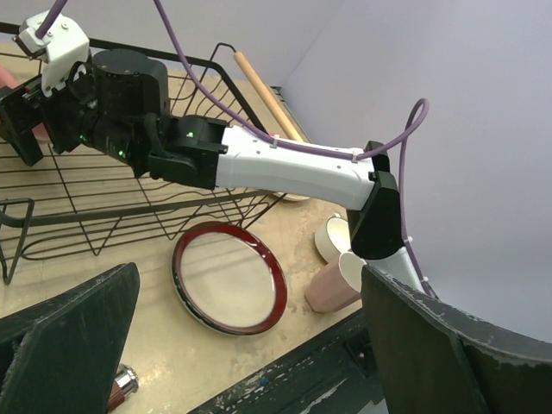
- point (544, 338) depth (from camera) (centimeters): 79.9
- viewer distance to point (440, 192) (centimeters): 91.7
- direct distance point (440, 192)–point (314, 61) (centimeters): 54.0
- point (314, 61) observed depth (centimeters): 113.1
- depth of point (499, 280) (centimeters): 84.8
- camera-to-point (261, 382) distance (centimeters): 54.6
